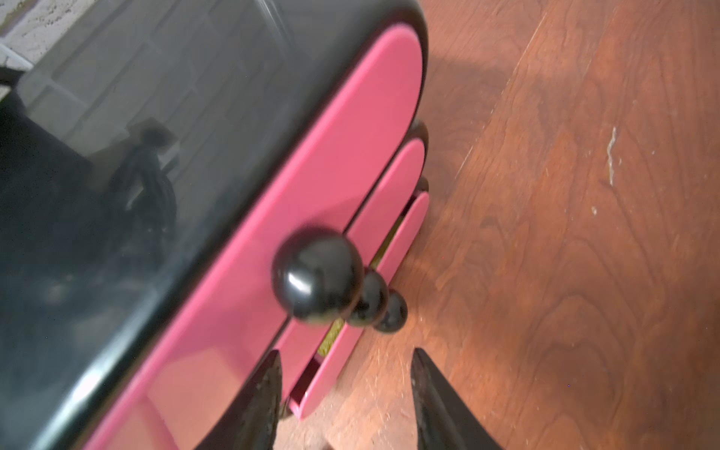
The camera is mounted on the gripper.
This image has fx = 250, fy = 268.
The lowest drawer located at 405,229, the sponge located at 331,336: which is nearer to the fingertips?
sponge
